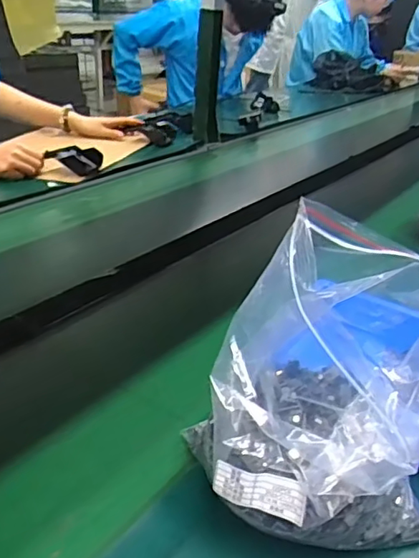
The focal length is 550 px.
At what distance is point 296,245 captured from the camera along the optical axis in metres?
0.364

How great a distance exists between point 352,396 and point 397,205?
2.801ft

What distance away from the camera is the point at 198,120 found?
59.70 inches

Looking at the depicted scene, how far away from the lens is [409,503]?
0.455 metres

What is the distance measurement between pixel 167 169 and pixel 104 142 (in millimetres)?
260

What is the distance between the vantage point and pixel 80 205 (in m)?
1.177

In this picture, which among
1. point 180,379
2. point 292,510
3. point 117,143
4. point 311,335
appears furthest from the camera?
point 117,143

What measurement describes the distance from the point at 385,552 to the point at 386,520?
4.0 cm

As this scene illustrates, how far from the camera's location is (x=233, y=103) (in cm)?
231.2

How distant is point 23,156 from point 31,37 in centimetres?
25.0

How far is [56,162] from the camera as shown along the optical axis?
4.050 feet

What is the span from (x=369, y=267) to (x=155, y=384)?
12.55 inches

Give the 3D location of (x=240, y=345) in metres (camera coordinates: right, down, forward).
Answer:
(0.023, 0.049, 0.403)

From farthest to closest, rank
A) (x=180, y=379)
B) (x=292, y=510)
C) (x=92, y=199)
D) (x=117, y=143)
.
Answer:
(x=117, y=143), (x=92, y=199), (x=180, y=379), (x=292, y=510)

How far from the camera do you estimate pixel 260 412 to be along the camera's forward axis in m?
0.391

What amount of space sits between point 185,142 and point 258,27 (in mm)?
687

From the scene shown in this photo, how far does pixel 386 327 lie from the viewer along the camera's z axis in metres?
0.450

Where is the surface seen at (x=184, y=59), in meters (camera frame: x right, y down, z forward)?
(-0.090, -0.821, 2.209)

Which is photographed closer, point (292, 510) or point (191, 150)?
point (292, 510)

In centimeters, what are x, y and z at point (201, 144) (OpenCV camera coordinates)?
(-1.9, -35.4, 153.0)

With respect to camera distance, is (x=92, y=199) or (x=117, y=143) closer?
(x=92, y=199)

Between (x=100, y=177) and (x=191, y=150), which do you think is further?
(x=191, y=150)

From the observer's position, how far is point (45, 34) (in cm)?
104.4
